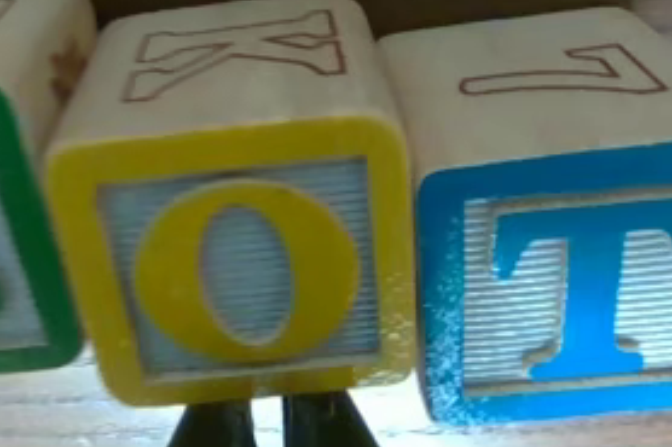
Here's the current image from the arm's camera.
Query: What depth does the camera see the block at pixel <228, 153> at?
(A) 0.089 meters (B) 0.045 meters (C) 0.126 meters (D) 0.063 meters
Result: D
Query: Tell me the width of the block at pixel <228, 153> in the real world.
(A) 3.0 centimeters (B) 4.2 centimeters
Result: A
